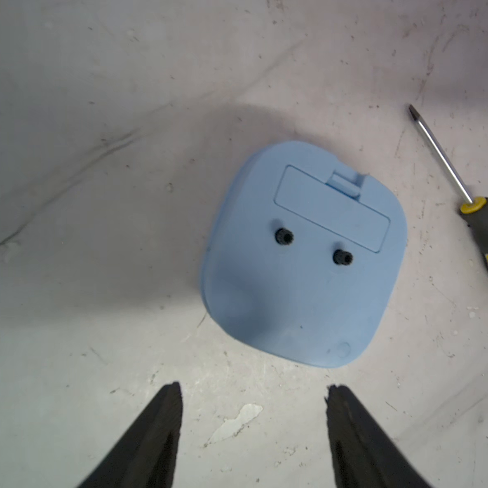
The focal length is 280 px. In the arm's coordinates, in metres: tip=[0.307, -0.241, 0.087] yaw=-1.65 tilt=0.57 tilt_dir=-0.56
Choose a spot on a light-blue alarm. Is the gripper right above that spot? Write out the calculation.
Light-blue alarm: pixel (302, 274)
Going straight down, the gripper lands at: (225, 342)
Error right in the picture ~ 0.027 m
Error up in the picture ~ 0.038 m
Picture right, in the arm's axes = (cos(yaw), sin(yaw)) = (cos(-1.65), sin(-1.65)) = (-0.079, -0.997)
Picture up, in the arm's axes = (-sin(yaw), cos(yaw)) = (0.997, -0.079)
Move = error right * picture right + error up * picture up = 0.027 * (-0.079, -0.997) + 0.038 * (0.997, -0.079) = (0.036, -0.030) m
Target = tip + move = (0.307, -0.241) + (0.036, -0.030) = (0.343, -0.271) m
Distance to move = sqrt(0.036**2 + (-0.030)**2) = 0.047 m
Lined up (within 0.02 m)? 0.047 >= 0.02, so no
